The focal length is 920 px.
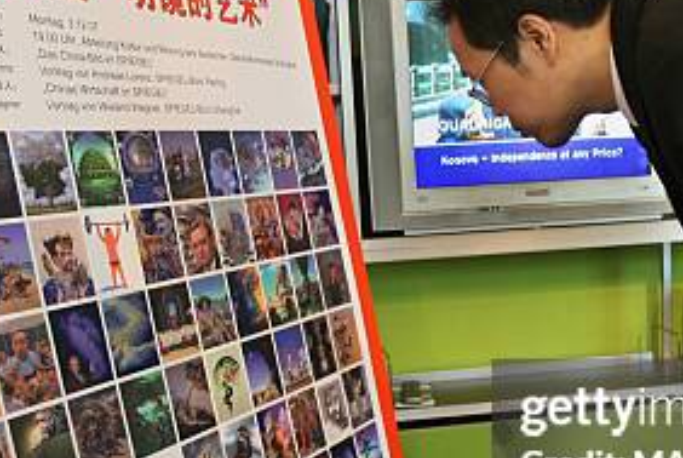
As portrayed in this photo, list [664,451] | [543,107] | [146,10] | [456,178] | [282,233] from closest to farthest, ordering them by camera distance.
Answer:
1. [543,107]
2. [146,10]
3. [282,233]
4. [456,178]
5. [664,451]

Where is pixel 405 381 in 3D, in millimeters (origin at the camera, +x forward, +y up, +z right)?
(2783, -467, 197)

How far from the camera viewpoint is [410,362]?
9.46ft

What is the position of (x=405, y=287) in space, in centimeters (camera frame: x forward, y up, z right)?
(286, -18, 20)

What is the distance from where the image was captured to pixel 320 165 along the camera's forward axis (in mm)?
1861

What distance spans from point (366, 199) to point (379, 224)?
0.11 metres

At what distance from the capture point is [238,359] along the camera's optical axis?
5.11 feet

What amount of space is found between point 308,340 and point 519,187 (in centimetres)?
103

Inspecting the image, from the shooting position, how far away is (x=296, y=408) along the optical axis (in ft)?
5.52

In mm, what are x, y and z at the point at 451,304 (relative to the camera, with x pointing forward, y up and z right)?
(2897, -239, 350)

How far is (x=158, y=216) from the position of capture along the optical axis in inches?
56.2

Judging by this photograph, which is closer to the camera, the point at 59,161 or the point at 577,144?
the point at 59,161

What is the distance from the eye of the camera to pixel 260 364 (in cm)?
161

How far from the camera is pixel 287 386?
1.67 m

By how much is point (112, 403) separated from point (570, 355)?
2.01m

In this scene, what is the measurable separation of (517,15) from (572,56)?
0.28 feet

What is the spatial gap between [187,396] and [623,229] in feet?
5.23

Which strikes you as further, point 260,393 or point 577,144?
point 577,144

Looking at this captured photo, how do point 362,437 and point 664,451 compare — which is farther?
point 664,451

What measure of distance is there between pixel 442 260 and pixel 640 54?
192 centimetres

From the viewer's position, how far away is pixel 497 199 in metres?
2.54

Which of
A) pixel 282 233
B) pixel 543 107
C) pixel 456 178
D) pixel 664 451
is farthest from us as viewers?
pixel 664 451

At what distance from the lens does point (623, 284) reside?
9.82 feet
